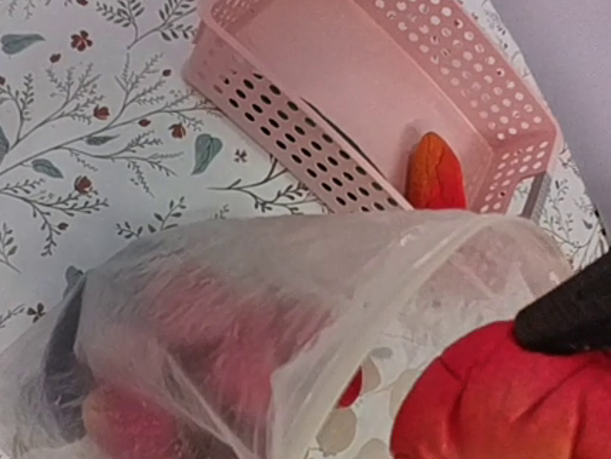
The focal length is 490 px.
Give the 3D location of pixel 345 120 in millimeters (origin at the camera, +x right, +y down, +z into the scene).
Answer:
(33, -90, 396)

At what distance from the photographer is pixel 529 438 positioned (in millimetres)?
76

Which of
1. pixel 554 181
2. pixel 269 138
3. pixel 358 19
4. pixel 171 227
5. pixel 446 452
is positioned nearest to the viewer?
pixel 446 452

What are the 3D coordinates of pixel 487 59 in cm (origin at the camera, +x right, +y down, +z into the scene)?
(16.8, -15.5, 40.6)

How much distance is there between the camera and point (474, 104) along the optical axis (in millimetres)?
451

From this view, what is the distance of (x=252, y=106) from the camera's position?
1.036 ft

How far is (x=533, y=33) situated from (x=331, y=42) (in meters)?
0.35

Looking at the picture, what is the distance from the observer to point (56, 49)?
0.976 ft

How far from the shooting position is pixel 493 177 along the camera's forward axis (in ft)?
1.48

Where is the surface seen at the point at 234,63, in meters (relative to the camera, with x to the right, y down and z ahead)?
(-0.043, -0.103, 0.288)

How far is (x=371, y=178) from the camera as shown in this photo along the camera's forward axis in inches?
12.15

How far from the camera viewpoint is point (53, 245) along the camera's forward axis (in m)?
0.28

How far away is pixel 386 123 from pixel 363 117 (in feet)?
0.08

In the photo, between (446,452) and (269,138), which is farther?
(269,138)

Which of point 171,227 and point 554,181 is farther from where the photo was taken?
point 554,181

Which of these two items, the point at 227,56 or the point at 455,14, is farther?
the point at 455,14

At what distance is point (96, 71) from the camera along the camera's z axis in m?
0.31

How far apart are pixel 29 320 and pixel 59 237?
56mm

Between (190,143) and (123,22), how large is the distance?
0.11 meters

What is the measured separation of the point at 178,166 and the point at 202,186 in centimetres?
2.2

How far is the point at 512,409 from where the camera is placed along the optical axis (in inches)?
3.14

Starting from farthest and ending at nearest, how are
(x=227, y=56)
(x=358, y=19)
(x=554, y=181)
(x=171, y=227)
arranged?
(x=554, y=181)
(x=358, y=19)
(x=171, y=227)
(x=227, y=56)

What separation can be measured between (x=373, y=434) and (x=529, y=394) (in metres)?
0.30
